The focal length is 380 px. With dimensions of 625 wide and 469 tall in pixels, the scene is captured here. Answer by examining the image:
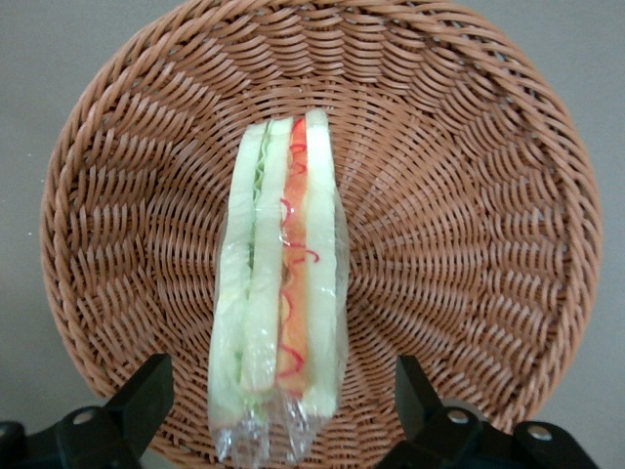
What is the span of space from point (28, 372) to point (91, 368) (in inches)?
4.41

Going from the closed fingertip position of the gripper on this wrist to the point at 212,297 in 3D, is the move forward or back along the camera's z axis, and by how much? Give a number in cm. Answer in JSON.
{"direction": "forward", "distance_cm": 8.3}

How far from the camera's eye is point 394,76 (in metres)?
0.20

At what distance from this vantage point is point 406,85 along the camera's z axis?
206 millimetres

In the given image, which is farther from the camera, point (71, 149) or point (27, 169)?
point (27, 169)

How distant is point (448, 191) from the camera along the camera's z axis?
0.23 meters

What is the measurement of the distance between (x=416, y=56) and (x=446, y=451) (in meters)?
0.17

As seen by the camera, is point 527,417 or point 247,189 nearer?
point 247,189

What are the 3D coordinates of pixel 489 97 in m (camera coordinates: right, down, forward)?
(0.085, -0.069, 0.183)

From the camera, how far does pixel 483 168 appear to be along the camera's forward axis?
21.8cm

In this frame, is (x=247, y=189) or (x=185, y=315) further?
(x=185, y=315)

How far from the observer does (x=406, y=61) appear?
191 millimetres

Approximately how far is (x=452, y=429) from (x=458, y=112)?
0.16 meters

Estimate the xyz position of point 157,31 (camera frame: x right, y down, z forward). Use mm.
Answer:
(-72, -95, 172)

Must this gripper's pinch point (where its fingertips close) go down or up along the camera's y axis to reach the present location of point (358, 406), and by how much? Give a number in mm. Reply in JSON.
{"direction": "down", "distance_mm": 65}

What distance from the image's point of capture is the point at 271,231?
6.39 inches

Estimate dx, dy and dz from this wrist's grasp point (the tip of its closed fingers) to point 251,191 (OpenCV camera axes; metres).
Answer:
(-0.018, -0.075, 0.014)

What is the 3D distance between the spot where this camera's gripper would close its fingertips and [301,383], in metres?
0.03

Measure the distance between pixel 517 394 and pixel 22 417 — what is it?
352 mm

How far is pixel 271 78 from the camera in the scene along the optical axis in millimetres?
216

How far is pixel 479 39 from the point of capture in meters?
0.17

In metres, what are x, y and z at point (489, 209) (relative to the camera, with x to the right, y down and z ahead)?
(0.106, -0.018, 0.230)

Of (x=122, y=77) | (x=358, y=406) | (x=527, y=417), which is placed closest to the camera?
(x=122, y=77)

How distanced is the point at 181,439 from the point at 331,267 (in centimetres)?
16.8

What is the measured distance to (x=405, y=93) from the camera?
0.694ft

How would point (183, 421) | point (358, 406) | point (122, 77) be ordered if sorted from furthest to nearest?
point (358, 406)
point (183, 421)
point (122, 77)

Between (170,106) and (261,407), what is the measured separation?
16.2 centimetres
